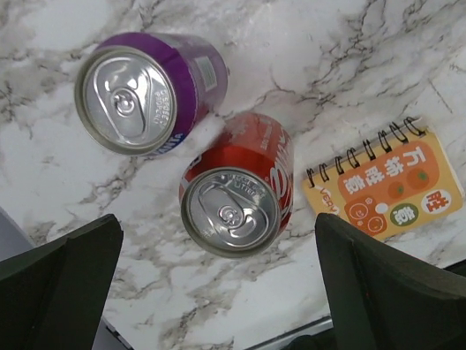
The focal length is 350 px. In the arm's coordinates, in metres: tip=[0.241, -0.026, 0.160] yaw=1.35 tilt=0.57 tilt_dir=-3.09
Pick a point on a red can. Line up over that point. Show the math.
Red can: pixel (237, 186)
Where the gripper would land: (230, 195)
Offset right in the image ≈ 0.004 m
Offset up in the image ≈ 0.005 m
Image right, in the arm's axes = (cos(yaw), sin(yaw)) = (cos(1.35), sin(1.35)) = (0.219, 0.976)
Image up, in the arm's axes = (-sin(yaw), cos(yaw)) = (-0.976, 0.219)
Move = offset right × image right + offset up × image up = 0.004 × (0.219, 0.976) + 0.005 × (-0.976, 0.219) = (-0.004, 0.005) m
Goal = tip + move = (0.241, -0.026) + (-0.004, 0.005) = (0.237, -0.021) m
Length of the move = √((-0.004)² + 0.005²) = 0.006 m
Lined up before moving (within 0.02 m)? 0.006 < 0.02, so yes
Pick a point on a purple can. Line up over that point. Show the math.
Purple can: pixel (146, 87)
Where the gripper would land: (230, 195)
Offset right in the image ≈ -0.040 m
Offset up in the image ≈ 0.054 m
Image right, in the arm's axes = (cos(yaw), sin(yaw)) = (cos(1.35), sin(1.35)) = (0.219, 0.976)
Image up, in the arm's axes = (-sin(yaw), cos(yaw)) = (-0.976, 0.219)
Move = offset right × image right + offset up × image up = -0.040 × (0.219, 0.976) + 0.054 × (-0.976, 0.219) = (-0.061, -0.027) m
Goal = tip + move = (0.241, -0.026) + (-0.061, -0.027) = (0.180, -0.053) m
Length of the move = √((-0.061)² + (-0.027)²) = 0.067 m
Lined up before moving (within 0.02 m)? 0.067 ≥ 0.02, so no
